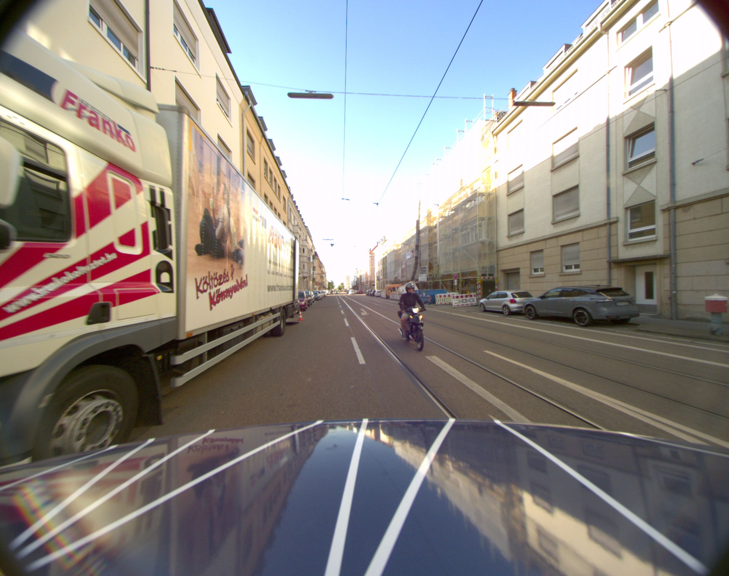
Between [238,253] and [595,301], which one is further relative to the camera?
[595,301]

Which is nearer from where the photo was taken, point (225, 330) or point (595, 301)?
point (225, 330)

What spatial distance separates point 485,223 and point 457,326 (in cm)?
1478

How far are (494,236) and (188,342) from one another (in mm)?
23401

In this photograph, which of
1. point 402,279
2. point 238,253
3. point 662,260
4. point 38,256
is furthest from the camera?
point 402,279

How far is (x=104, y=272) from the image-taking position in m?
2.29

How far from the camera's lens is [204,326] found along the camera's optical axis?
12.4 ft

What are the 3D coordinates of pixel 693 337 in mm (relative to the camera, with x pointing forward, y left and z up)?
(7816, -9988, -1419)

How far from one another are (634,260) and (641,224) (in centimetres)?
315

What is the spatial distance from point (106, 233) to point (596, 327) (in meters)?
14.5

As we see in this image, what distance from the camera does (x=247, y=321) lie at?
569cm

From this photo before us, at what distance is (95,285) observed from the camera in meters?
2.21

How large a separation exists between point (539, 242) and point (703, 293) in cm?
832

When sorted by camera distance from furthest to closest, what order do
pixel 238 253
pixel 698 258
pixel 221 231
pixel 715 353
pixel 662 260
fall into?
pixel 662 260 > pixel 698 258 > pixel 715 353 > pixel 238 253 > pixel 221 231

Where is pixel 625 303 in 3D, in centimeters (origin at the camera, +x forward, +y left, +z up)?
(949, -962, -48)

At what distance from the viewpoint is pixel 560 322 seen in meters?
12.1

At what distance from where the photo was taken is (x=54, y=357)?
1821mm

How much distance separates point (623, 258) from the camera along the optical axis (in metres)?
12.1

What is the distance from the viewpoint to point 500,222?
69.3ft

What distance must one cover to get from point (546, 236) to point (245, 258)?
18.2m

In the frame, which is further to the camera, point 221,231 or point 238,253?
point 238,253

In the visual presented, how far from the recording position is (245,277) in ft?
17.9

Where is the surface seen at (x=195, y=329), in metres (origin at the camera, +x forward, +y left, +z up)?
(3.55, 2.36, -0.53)
